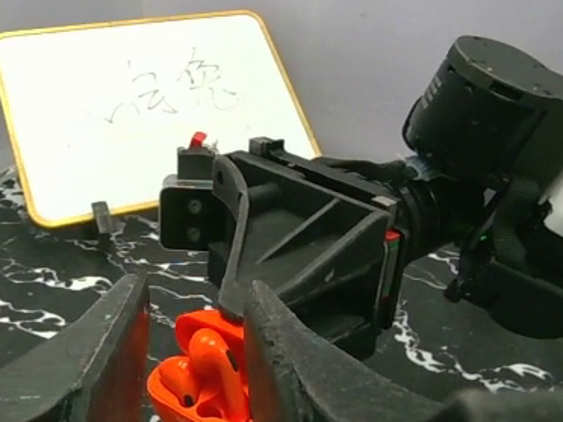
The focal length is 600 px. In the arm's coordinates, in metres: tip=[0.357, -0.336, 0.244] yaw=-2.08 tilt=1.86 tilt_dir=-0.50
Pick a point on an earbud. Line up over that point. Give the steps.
Earbud: at (176, 374)
Going straight down, the gripper lands: below the image
Error right in the image ≈ -0.004 m
Error up in the image ≈ 0.025 m
Image right, in the arm's axes = (cos(yaw), sin(yaw)) = (cos(-2.08), sin(-2.08)) = (-0.487, -0.873)
Image up, in the arm's axes = (-sin(yaw), cos(yaw)) = (0.873, -0.487)
Move = error right × image right + error up × image up = -0.004 × (-0.487, -0.873) + 0.025 × (0.873, -0.487) = (0.024, -0.009) m
New position = tip + move = (0.357, -0.336) + (0.024, -0.009) = (0.381, -0.345) m
Distance to move = √(0.024² + (-0.009)²) = 0.026 m
Lined up before the move (within 0.02 m)? 0.026 ≥ 0.02, so no
